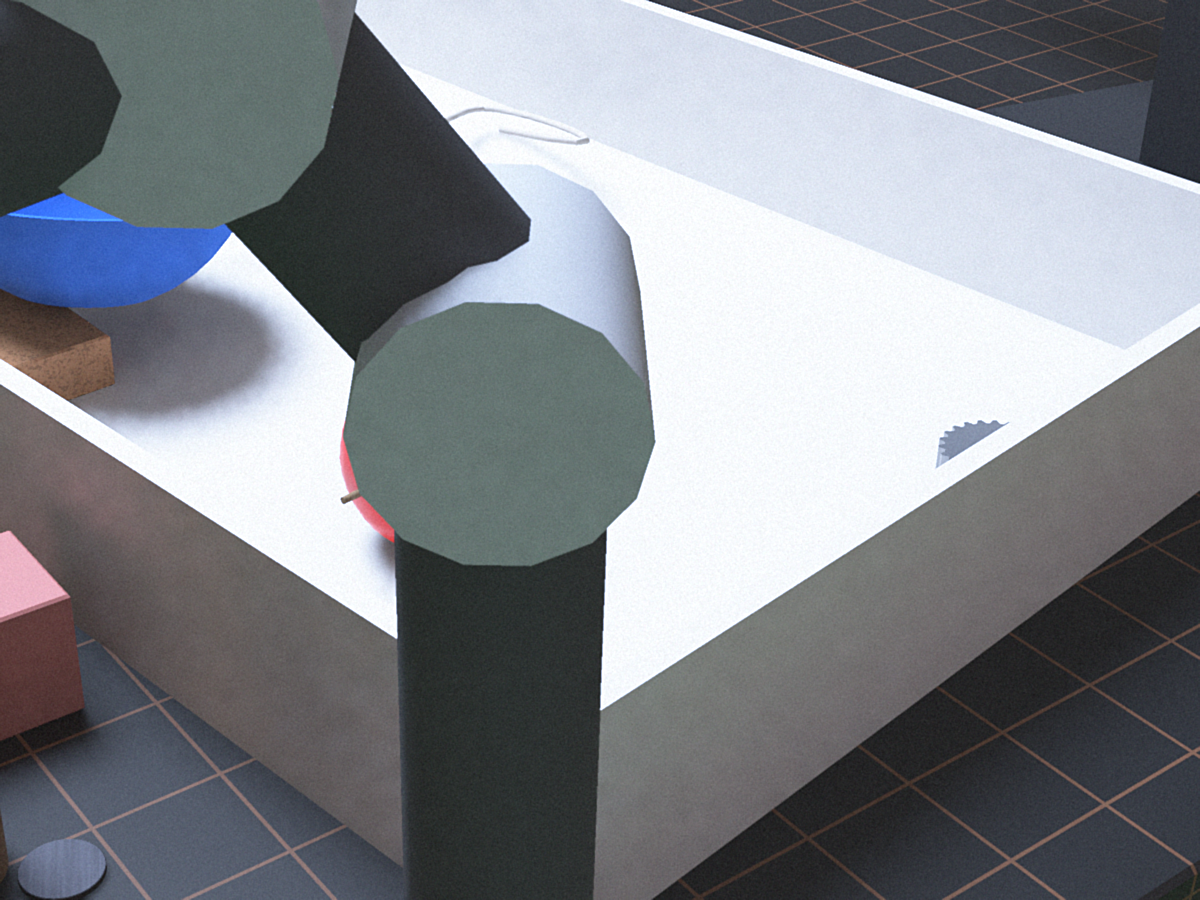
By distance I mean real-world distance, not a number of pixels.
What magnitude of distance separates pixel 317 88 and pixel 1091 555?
1.342 feet

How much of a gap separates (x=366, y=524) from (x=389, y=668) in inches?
6.69

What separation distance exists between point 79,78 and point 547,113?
0.672 meters

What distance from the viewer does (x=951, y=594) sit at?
0.583 m

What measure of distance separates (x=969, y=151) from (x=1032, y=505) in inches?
9.49

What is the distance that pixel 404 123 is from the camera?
0.331m

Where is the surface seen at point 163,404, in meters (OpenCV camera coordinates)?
(-0.158, -0.016, 0.723)

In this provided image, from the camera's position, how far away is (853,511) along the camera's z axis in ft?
2.218

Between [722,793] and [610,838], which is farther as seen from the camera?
[722,793]

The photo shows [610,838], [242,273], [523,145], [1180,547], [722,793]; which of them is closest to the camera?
[610,838]

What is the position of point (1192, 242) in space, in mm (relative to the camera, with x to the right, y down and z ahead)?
(221, -77, 744)

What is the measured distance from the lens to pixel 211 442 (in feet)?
2.302

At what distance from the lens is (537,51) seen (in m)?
0.952

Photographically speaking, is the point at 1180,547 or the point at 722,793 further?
the point at 1180,547

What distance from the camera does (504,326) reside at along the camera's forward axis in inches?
12.94

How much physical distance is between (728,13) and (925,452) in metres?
0.479

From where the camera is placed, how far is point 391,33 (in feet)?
3.355

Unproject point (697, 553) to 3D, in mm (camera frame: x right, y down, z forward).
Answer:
(32, 34, 651)

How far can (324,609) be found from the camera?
1.661 feet

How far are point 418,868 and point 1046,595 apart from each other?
11.35 inches

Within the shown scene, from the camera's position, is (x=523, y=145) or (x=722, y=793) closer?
(x=722, y=793)

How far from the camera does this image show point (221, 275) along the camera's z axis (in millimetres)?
814

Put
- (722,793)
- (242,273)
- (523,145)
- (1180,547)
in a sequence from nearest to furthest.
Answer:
(722,793), (1180,547), (242,273), (523,145)
